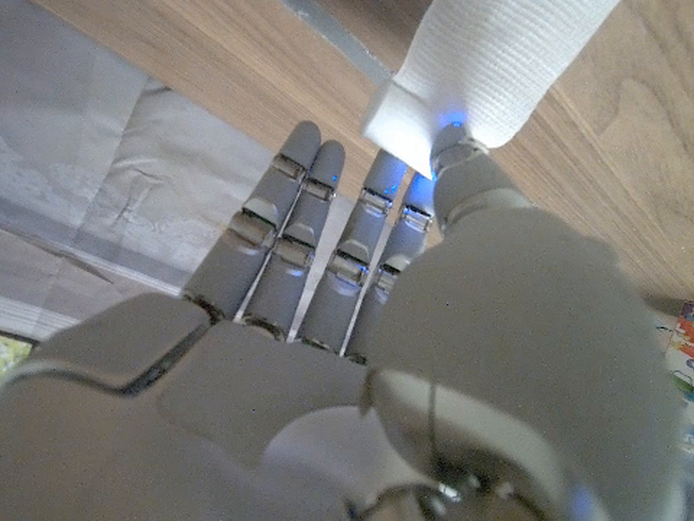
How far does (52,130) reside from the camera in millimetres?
308

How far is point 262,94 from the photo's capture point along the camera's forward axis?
0.28 m

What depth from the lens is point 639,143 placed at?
0.559ft

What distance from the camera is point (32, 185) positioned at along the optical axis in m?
0.30

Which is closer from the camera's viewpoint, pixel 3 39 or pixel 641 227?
pixel 641 227

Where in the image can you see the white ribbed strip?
[492,65]

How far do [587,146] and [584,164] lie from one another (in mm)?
18

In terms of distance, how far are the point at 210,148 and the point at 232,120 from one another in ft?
0.14

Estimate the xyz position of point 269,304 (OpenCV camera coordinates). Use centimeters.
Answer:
(-2.6, 1.3, 10.3)

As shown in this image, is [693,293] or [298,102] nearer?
[298,102]

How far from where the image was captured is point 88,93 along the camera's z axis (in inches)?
12.65

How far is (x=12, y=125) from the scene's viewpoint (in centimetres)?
29.2

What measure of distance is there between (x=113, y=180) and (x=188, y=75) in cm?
13.5

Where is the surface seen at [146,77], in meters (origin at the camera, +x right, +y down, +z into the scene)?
(-0.221, -0.186, 0.349)

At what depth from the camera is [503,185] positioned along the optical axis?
0.287 ft

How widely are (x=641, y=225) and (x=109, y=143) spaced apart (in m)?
0.48

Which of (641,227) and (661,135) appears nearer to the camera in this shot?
(661,135)

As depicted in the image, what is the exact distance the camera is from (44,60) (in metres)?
0.30
